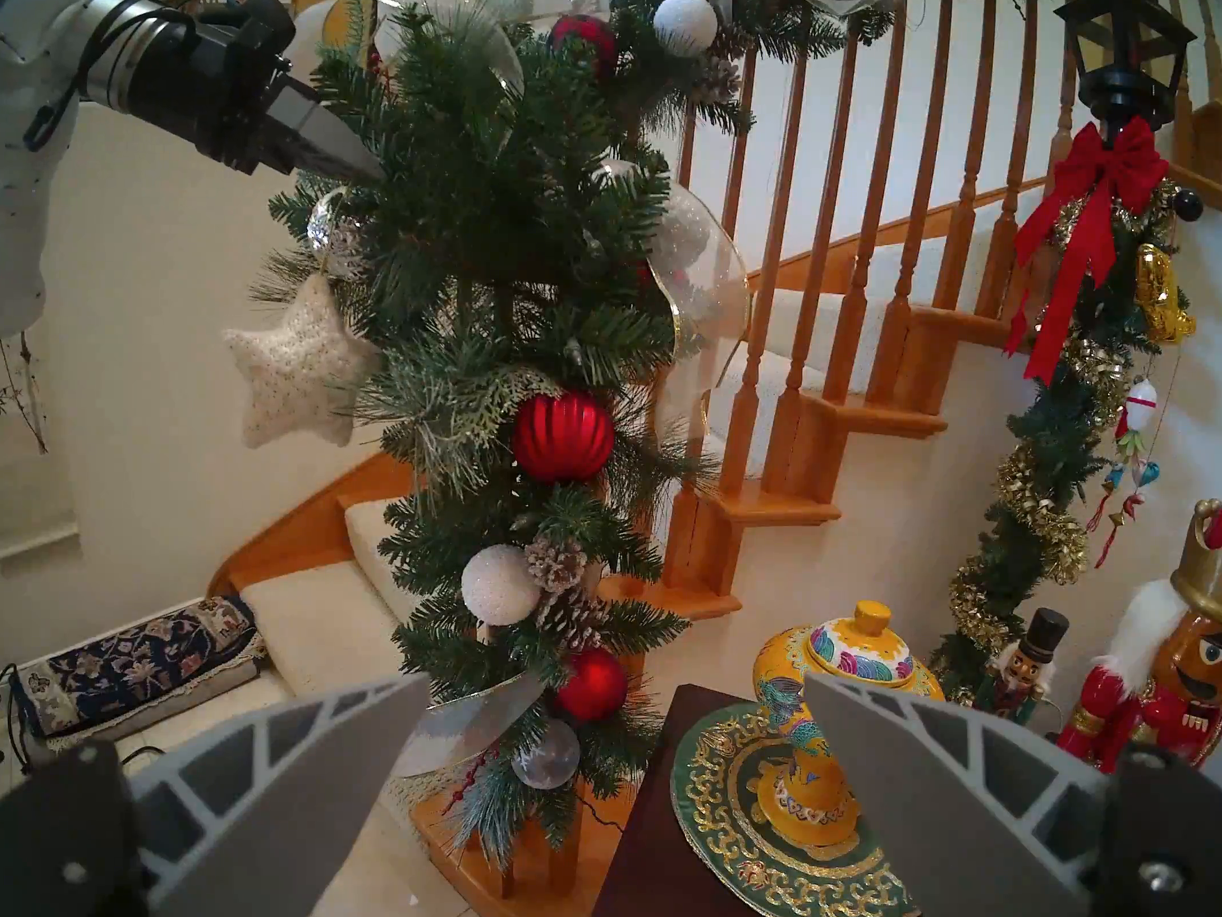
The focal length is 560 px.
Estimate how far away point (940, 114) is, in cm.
82.3
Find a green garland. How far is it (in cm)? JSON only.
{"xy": [514, 300], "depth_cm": 41.6}
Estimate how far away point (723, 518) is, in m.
1.02
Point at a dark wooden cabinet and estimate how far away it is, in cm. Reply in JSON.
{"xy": [688, 912], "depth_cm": 38.9}
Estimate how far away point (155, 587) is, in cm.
144.5
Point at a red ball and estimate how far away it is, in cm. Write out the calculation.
Position in the image: (564, 437)
Edge pixels: (511, 437), (614, 436)
Size in pixels = sqrt((614 - 511)^2 + (437 - 436)^2) = 103 px
Actual size: about 7.5 cm
Distance = focal length * actual size / size in pixels = 560 * 7.5 / 103 = 40.8 cm
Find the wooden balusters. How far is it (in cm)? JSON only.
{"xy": [819, 197], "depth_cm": 89.4}
